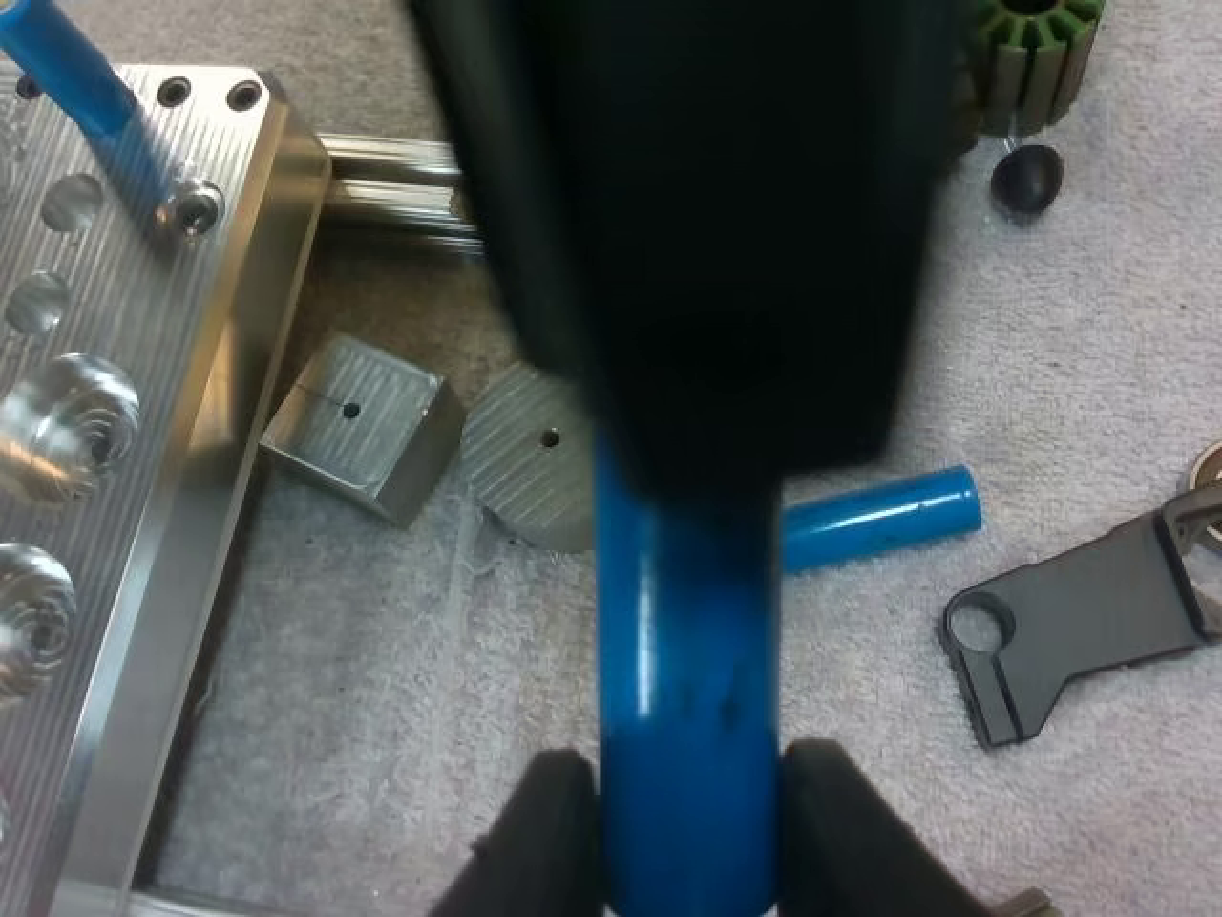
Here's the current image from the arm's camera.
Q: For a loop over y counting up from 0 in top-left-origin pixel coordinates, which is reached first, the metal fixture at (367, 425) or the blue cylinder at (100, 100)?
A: the blue cylinder
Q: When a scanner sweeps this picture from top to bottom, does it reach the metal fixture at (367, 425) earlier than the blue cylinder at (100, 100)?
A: no
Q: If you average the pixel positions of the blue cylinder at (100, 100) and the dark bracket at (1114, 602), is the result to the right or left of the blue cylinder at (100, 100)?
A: right
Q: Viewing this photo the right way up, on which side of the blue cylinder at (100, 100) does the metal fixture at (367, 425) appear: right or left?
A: right
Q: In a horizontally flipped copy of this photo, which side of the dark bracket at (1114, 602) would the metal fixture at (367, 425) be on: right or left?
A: right
